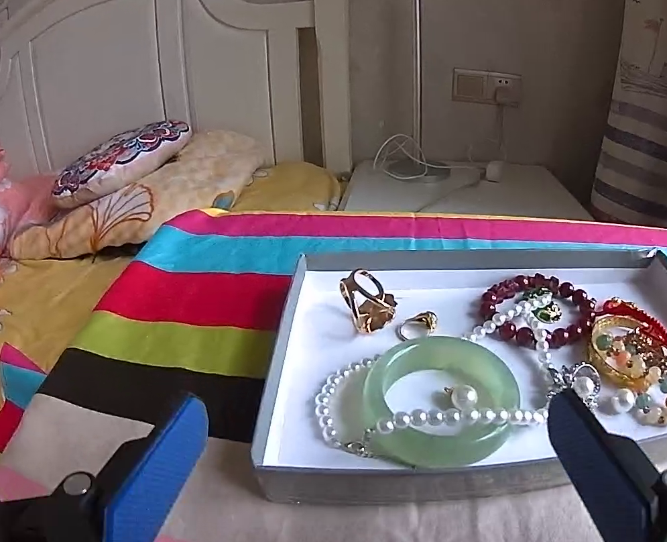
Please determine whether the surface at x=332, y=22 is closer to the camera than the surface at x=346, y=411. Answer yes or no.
no

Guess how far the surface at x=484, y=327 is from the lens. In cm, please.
roughly 23.8 centimetres

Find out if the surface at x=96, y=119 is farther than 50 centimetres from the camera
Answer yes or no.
yes

